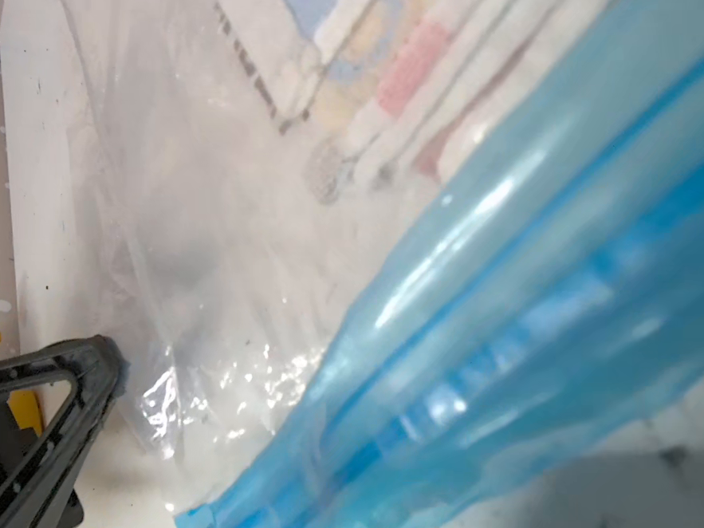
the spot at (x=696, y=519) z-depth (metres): 0.084
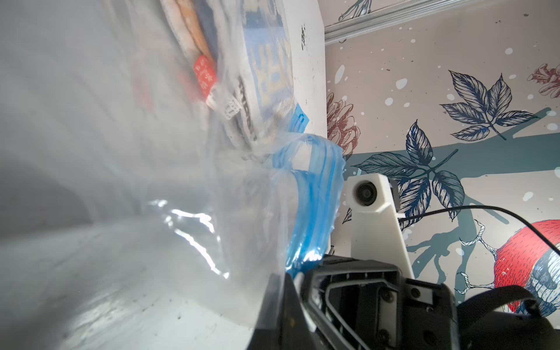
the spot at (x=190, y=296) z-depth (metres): 0.123
